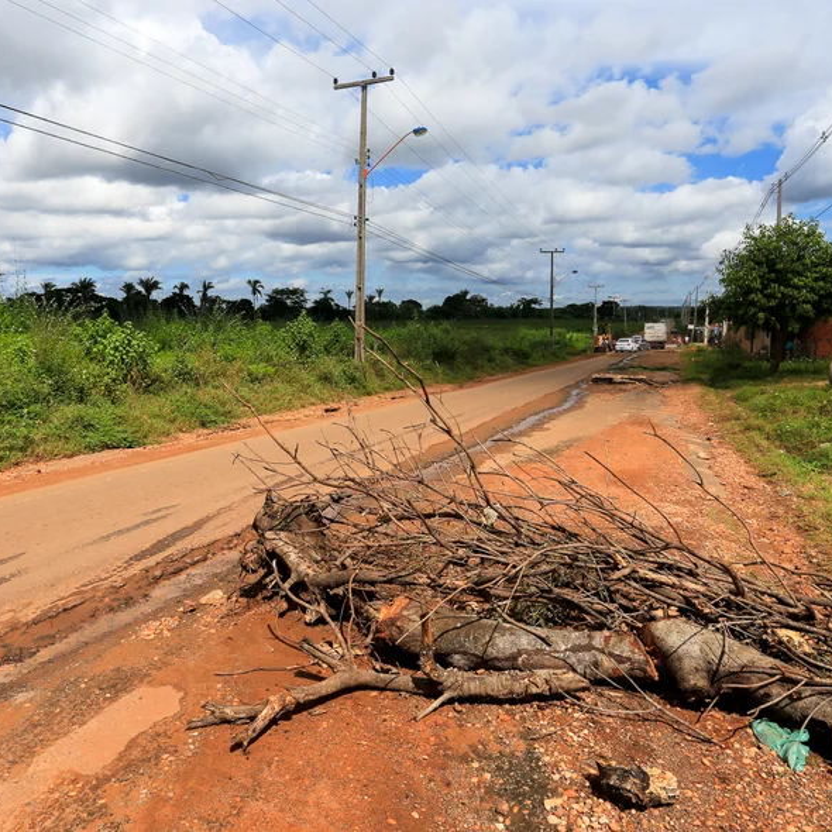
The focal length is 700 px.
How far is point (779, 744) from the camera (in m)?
3.213
